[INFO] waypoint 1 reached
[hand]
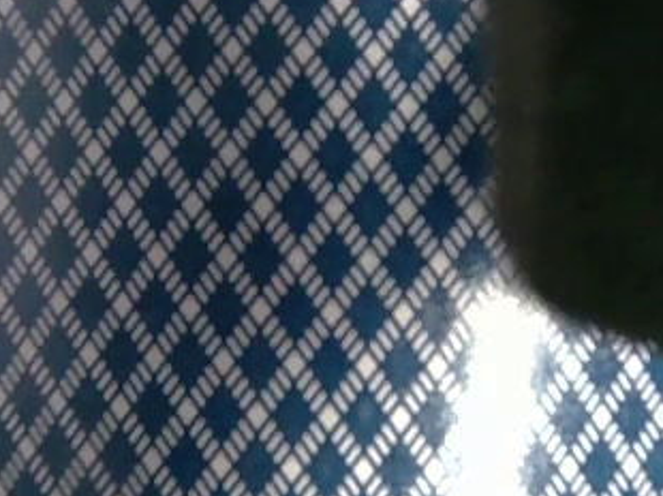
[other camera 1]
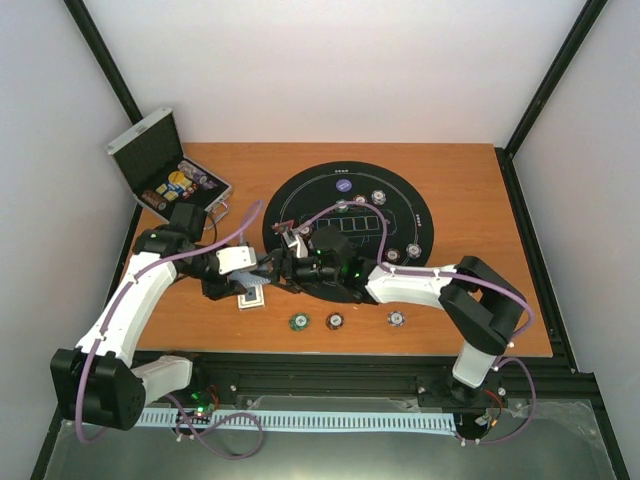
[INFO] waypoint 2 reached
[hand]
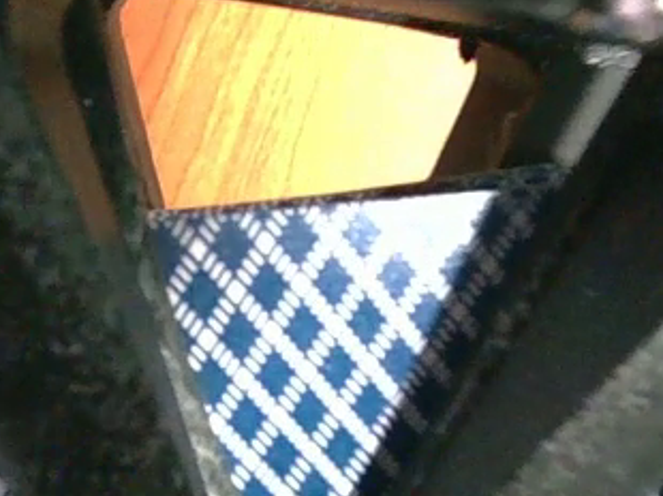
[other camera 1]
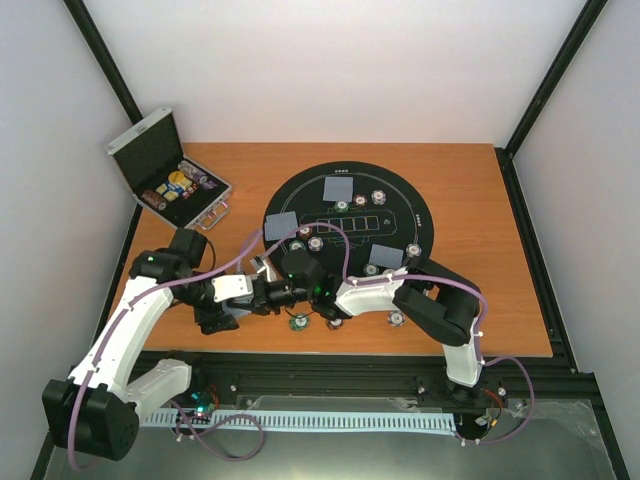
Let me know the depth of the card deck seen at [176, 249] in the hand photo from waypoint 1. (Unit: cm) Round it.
5
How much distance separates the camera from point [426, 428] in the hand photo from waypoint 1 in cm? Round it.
5
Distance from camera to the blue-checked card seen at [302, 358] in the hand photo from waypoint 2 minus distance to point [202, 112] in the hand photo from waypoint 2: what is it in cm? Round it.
-15
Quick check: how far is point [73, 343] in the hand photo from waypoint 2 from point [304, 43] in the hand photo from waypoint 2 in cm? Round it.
18
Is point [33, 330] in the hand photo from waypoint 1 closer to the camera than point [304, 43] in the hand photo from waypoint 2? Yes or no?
Yes
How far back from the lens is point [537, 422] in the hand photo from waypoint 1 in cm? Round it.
5
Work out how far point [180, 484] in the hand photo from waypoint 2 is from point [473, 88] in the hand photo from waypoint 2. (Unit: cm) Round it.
6
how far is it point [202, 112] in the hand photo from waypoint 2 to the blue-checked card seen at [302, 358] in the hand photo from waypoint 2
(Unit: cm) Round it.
16
